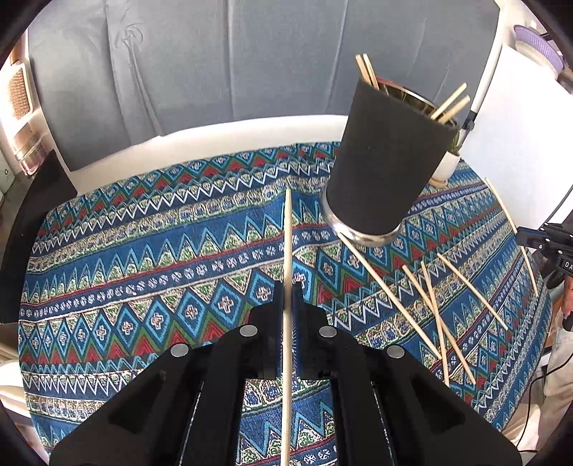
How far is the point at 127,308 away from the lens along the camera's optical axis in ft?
0.57

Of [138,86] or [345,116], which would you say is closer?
[138,86]

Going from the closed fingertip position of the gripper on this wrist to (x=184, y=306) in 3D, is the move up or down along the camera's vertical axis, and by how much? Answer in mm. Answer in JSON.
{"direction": "down", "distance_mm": 34}

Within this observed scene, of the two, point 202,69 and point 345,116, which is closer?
point 202,69

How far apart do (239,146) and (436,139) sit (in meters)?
0.37

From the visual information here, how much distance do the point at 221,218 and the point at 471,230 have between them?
1.342ft

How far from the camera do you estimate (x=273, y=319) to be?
3.42 inches

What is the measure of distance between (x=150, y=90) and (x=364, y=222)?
38.9 cm

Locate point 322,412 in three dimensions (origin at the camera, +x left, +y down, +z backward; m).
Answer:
(-0.032, 0.154, -0.142)

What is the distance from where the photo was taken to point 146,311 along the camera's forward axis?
0.18m

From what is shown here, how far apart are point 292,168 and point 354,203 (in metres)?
0.12

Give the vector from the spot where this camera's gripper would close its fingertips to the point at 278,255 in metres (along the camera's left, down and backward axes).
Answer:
(0.008, -0.013, -0.100)

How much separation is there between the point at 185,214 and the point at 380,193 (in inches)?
8.66

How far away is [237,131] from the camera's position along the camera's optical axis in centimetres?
39.6

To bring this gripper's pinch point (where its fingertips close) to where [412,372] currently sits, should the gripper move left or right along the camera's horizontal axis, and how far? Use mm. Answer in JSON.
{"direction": "right", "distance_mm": 41}

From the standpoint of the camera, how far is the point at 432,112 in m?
0.17

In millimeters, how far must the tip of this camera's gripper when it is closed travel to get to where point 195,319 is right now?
107

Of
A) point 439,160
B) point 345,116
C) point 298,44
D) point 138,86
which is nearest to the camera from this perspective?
point 439,160

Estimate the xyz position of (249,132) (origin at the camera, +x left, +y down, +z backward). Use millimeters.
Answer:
(72, -203, -406)

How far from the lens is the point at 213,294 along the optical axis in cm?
19.8

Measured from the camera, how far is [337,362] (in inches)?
2.48

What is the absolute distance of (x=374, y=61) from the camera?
326mm

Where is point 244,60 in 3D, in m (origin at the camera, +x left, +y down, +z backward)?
(0.069, -0.289, -0.281)

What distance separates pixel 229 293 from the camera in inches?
7.93

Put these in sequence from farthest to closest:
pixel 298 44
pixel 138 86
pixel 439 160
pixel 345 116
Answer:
pixel 345 116
pixel 298 44
pixel 138 86
pixel 439 160

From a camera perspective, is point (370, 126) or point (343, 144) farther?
point (343, 144)

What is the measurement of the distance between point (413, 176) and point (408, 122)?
5.2cm
